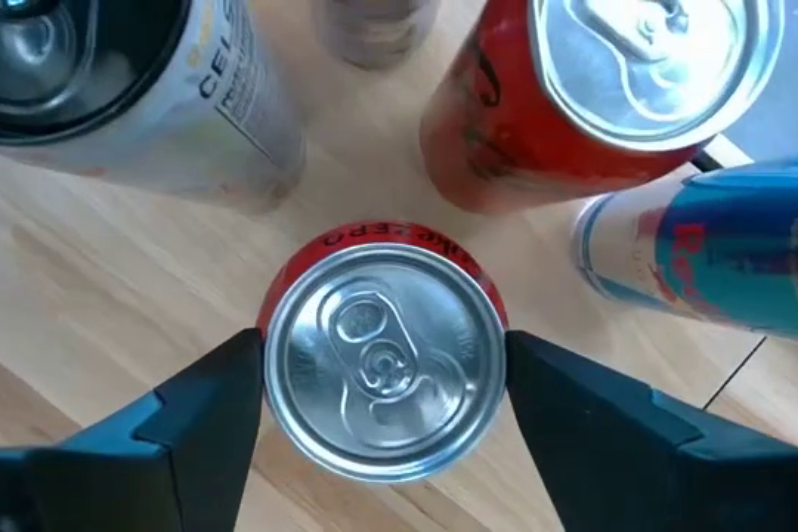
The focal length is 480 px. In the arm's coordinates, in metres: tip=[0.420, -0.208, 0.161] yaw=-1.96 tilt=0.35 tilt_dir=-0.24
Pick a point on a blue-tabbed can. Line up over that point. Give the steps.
Blue-tabbed can: pixel (693, 246)
Spot straight below the gripper: (395, 349)
Gap right in the picture ≈ 0.094 m
Gap up in the picture ≈ 0.026 m
Picture right, in the arm's axes = (cos(yaw), sin(yaw)) = (cos(-1.96), sin(-1.96)) = (-0.379, -0.925)
Picture up, in the arm's axes = (-sin(yaw), cos(yaw)) = (0.925, -0.379)
Move = gap right × picture right + gap up × picture up = 0.094 × (-0.379, -0.925) + 0.026 × (0.925, -0.379) = (-0.012, -0.097) m
New position = tip + move = (0.420, -0.208) + (-0.012, -0.097) = (0.408, -0.305) m
Distance to move = √((-0.012)² + (-0.097)²) = 0.098 m
Lined up already (within 0.02 m)? 0.098 ≥ 0.02, so no
